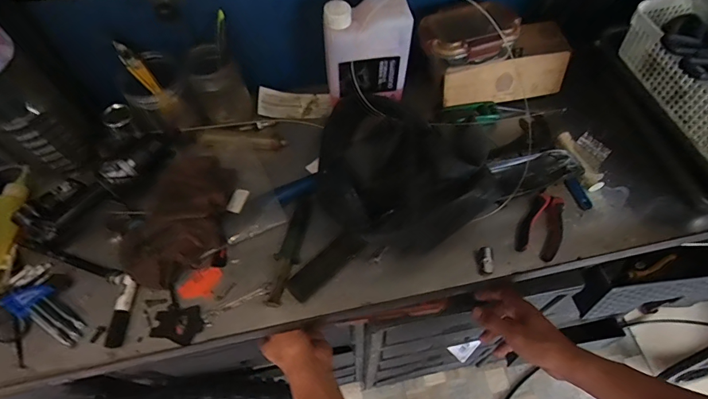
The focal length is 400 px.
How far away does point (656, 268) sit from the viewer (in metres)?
0.736

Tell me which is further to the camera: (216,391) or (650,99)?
(216,391)

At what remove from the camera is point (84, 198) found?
23.40 inches

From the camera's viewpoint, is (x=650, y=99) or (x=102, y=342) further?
(x=650, y=99)

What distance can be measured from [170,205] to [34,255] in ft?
0.678

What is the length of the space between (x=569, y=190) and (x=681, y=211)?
191 mm

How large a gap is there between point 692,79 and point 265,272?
62.1 centimetres

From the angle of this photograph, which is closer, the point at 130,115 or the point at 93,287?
the point at 93,287

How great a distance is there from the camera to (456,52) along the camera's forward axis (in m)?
0.581

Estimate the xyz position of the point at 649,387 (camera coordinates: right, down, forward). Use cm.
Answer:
(33.1, 20.9, 42.5)

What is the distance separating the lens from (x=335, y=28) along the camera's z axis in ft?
1.851

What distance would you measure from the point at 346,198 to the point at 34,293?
406 mm

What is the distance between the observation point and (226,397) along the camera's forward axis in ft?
2.225

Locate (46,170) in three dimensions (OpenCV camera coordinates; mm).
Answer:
(-465, -44, 637)

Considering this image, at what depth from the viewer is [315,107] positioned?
2.314ft

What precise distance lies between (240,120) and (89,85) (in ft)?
0.709

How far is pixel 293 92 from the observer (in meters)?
0.709

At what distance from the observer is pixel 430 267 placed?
1.834 feet

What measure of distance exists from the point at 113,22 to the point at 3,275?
0.362m

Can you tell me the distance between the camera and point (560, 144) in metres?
0.641

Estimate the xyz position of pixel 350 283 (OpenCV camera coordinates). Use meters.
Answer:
(-0.003, 0.116, 0.551)

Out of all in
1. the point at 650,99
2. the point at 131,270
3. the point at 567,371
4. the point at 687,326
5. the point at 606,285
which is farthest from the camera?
the point at 687,326

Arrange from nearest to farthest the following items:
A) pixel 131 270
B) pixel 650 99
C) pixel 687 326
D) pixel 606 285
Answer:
pixel 131 270
pixel 650 99
pixel 606 285
pixel 687 326
